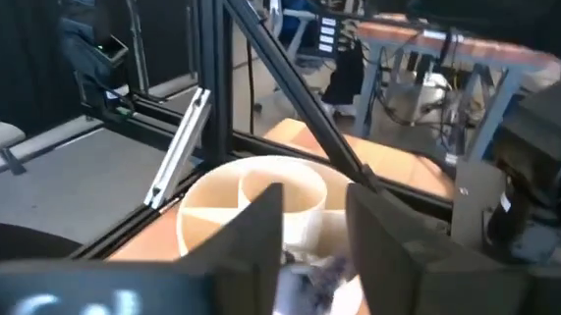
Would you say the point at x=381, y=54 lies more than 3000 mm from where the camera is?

no

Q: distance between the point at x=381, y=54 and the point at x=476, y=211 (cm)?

Estimated: 148.0 cm.

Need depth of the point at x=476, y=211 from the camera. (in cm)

About 34.5 cm.

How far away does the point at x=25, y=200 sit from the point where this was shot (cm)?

141.1 cm from the camera.

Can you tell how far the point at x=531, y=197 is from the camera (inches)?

It's 10.6 in away.

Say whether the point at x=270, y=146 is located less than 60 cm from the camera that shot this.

yes

